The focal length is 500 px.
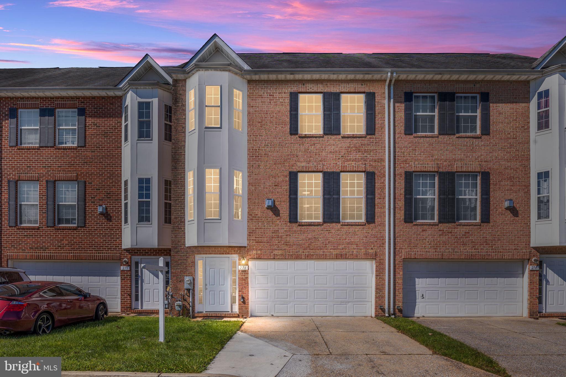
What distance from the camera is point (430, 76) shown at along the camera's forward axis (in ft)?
56.9

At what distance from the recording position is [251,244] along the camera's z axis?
56.5 feet

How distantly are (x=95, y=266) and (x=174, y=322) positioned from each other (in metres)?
5.83

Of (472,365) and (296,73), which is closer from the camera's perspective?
(472,365)

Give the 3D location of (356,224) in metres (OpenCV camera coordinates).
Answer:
(2.55, 1.24, 17.34)

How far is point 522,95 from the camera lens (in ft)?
57.9

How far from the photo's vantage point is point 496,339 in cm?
1303

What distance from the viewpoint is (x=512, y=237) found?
1738 centimetres

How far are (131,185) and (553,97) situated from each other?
1494cm

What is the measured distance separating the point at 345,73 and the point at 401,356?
32.8 feet

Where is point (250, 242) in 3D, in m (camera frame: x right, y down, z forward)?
(-1.11, 1.85, 17.23)

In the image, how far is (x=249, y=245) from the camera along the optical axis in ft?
56.5

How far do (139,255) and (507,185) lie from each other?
1347cm

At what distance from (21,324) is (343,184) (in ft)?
35.1

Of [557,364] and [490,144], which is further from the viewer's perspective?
[490,144]

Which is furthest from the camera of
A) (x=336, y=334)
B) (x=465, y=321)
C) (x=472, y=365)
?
(x=465, y=321)

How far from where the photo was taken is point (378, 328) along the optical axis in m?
14.8

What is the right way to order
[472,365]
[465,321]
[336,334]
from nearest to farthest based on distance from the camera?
[472,365], [336,334], [465,321]

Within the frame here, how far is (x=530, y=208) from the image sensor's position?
17.4 meters

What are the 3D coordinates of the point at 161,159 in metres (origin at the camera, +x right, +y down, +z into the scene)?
(-4.42, -1.06, 18.14)

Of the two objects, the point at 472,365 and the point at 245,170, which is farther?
the point at 245,170

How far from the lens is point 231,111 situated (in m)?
17.0

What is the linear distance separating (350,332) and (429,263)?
5189 millimetres
